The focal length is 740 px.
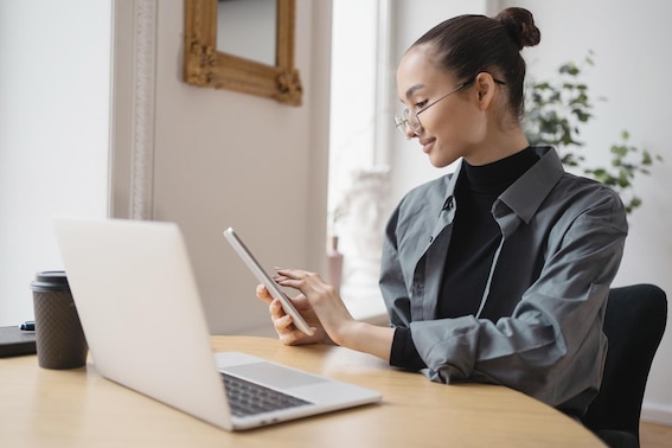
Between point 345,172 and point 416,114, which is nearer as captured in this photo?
point 416,114

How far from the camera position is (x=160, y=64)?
2.09 meters

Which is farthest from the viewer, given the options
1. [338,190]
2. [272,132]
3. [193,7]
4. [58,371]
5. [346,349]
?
[338,190]

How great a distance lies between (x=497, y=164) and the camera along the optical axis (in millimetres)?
1536

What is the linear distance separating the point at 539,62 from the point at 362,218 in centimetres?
124

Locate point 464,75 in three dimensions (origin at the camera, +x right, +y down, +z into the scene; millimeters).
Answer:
(250, -291, 1452)

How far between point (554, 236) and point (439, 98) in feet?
1.15

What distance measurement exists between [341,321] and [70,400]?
18.3 inches

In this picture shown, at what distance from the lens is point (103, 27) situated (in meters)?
1.95

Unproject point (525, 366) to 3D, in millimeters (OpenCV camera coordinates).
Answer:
(289, 218, 1139)

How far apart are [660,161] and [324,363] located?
272 centimetres

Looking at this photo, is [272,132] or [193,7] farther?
[272,132]

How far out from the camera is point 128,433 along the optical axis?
840 mm

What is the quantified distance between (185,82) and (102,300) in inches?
51.2

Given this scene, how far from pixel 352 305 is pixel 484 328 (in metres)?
2.14

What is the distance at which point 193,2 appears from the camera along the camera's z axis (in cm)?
217

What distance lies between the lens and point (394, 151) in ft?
12.9

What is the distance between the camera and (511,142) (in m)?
1.54

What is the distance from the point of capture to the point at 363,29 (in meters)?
3.75

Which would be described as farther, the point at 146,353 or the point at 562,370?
the point at 562,370

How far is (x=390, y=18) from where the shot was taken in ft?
12.6

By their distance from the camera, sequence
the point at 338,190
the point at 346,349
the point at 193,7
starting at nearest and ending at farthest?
the point at 346,349
the point at 193,7
the point at 338,190

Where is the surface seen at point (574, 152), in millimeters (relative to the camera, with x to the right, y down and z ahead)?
(1162, -350, 3636)
